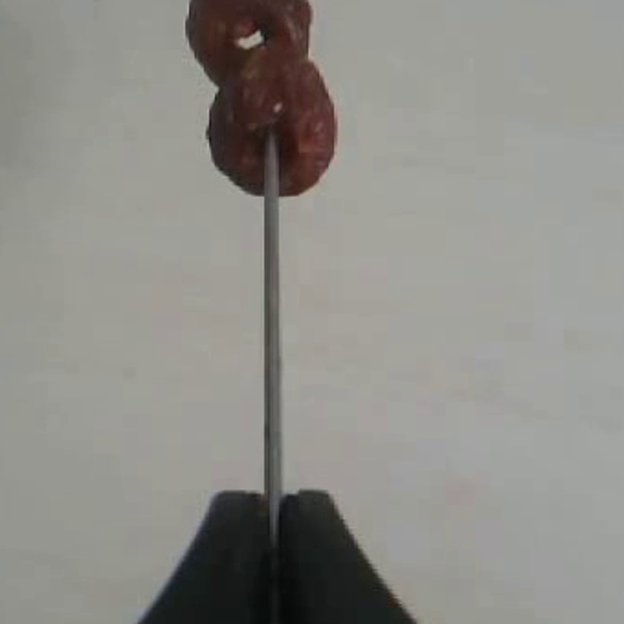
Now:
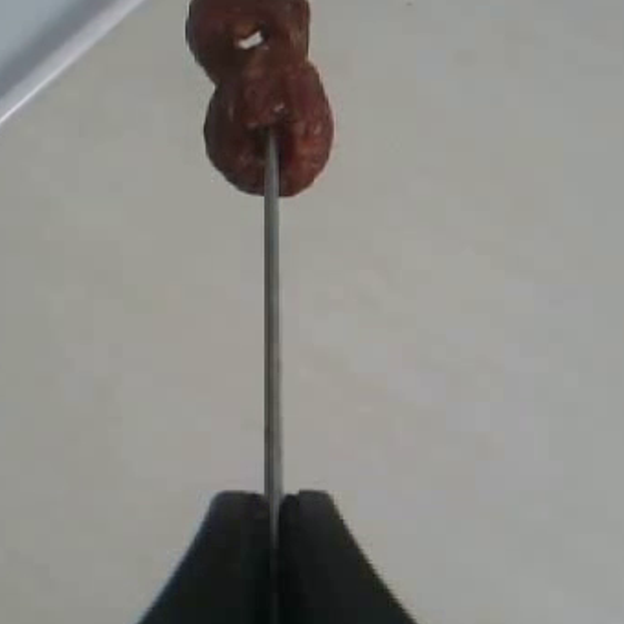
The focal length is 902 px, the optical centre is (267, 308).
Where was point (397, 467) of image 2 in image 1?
[296, 363]
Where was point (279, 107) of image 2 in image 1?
moved
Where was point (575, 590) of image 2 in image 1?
[532, 418]
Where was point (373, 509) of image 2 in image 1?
[286, 418]
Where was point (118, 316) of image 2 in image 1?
out of view
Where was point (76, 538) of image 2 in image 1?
out of view
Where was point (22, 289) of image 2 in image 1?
out of view
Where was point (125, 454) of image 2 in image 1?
out of view
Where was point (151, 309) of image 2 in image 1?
out of view
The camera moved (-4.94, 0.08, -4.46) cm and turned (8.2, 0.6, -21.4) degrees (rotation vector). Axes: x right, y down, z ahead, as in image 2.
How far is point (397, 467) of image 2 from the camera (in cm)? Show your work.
In image 1: (296, 363)
Lens distortion: small
Without the rotation = (296, 363) rotated by (-8.2, -0.6, 21.4) degrees = (241, 497)
Parallax in x = 241 − 397 = -156 px
Pixels from centre = 241 − 267 = -26 px
Depth = (focal length × move right − pixels from centre × move ahead) ÷ parallax = (902 × (-4.94) − (-26) × (-4.46)) ÷ (-156) = (-4455.88 − 115.96) ÷ (-156) = -4571.84 ÷ (-156) = 29.3 cm
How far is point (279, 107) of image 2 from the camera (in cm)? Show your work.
In image 1: it moved, so can't triangulate
Estimated depth ≈ 13.5 cm
